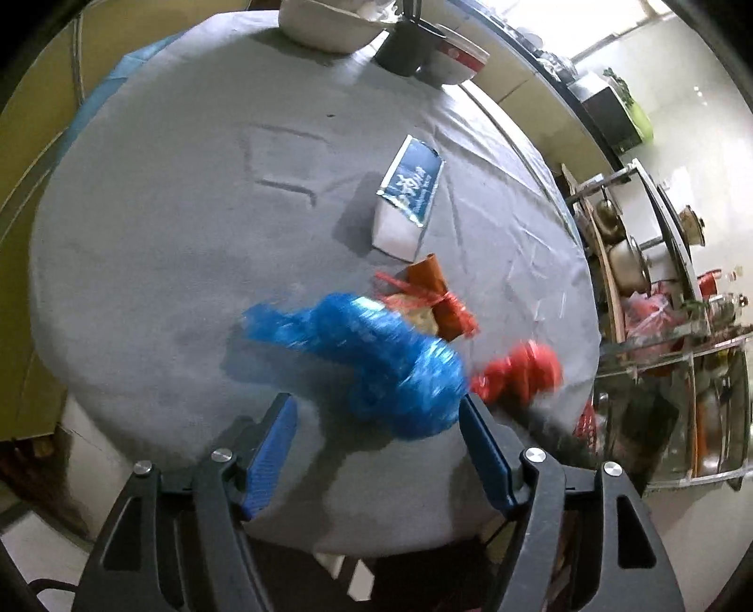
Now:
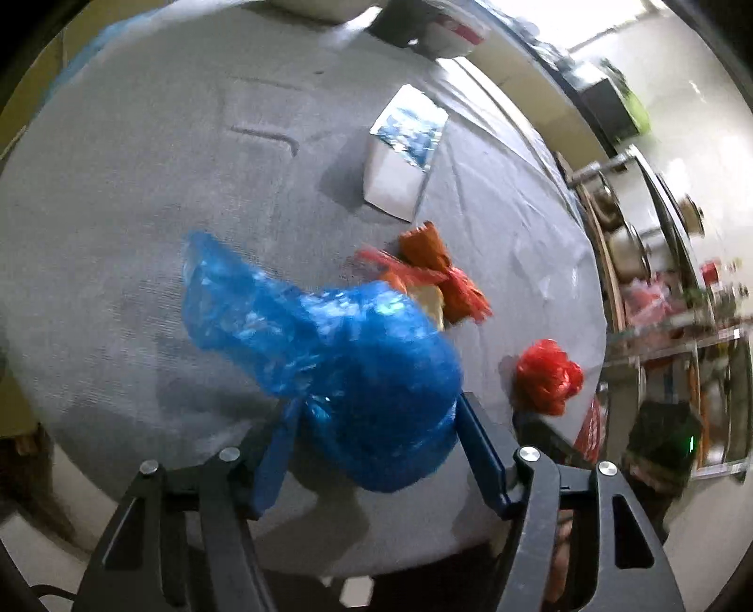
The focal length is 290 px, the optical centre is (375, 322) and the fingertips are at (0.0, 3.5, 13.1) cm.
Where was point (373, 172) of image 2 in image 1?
[380, 224]
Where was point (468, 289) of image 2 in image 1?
[461, 311]
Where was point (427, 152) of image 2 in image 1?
[426, 207]
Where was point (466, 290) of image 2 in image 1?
[459, 311]
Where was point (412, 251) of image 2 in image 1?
[415, 275]
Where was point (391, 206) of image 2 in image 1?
[395, 248]
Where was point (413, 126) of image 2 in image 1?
[414, 183]
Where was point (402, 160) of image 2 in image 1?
[404, 217]
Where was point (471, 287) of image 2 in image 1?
[464, 309]
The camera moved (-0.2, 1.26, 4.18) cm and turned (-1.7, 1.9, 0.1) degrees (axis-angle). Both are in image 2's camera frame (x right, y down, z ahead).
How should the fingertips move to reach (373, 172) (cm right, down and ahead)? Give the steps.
Same point in image 1: (380, 224)
Lens distortion: too large to triangulate
Estimated depth ≈ 15.5 cm
Right of the camera ≈ -0.1 cm
Down from the camera ≈ -8.9 cm
Offset = (right, down, depth) - fingertips = (-0.1, -8.9, 15.5) - (0.0, 3.5, 13.1) = (-0.1, -12.4, 2.4) cm
Between the fingers? no
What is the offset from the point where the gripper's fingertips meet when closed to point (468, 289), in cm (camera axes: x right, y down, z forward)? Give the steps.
Same point in image 1: (461, 311)
Lens distortion: too large to triangulate
Estimated depth ≈ 17.2 cm
Right of the camera ≈ 5.7 cm
Down from the camera ≈ -2.0 cm
Offset = (right, down, depth) - fingertips = (5.7, -2.0, 17.2) - (0.0, 3.5, 13.1) = (5.7, -5.5, 4.1) cm
Between the fingers? no
